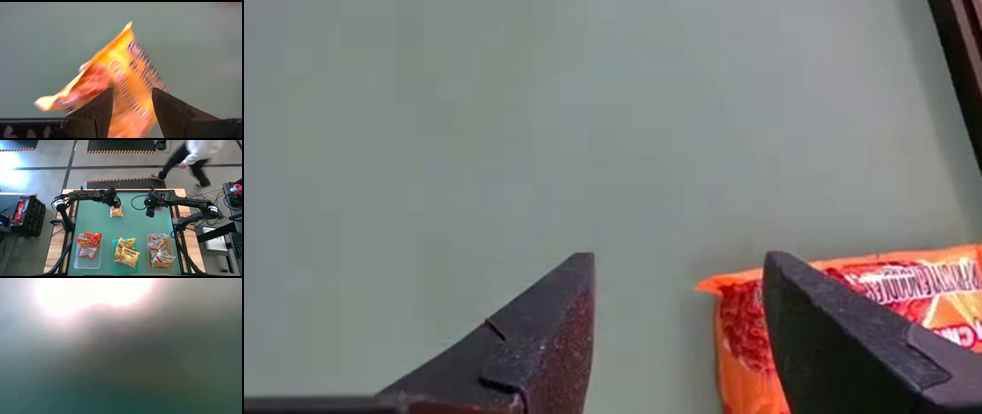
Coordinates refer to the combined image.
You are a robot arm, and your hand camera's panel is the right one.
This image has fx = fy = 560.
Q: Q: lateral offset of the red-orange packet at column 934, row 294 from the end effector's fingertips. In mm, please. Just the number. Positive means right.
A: +126
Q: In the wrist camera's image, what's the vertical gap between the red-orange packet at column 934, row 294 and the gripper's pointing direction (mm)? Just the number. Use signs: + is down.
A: +81
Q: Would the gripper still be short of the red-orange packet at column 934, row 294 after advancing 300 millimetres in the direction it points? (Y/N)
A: N
